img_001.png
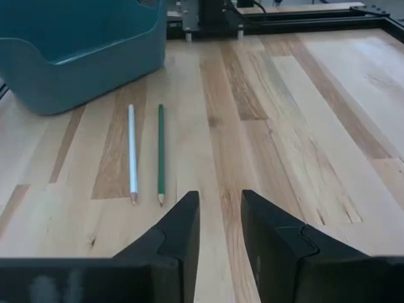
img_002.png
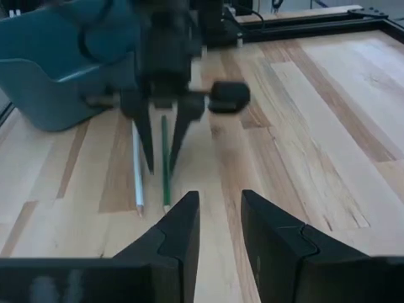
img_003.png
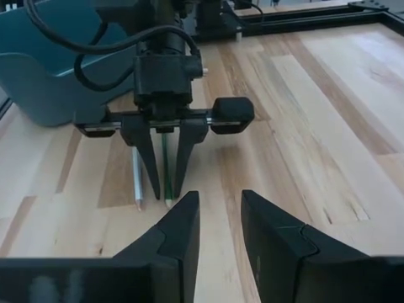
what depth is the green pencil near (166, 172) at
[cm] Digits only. 31.1
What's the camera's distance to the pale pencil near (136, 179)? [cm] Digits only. 30.5
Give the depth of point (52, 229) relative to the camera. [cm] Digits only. 26.8
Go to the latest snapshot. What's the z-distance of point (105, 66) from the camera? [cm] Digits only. 38.3
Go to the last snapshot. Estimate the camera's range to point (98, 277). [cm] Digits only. 3.5
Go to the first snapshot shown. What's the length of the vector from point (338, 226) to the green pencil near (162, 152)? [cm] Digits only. 20.2
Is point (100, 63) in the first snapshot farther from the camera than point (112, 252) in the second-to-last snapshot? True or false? True
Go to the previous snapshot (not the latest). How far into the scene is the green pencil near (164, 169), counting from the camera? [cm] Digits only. 32.6
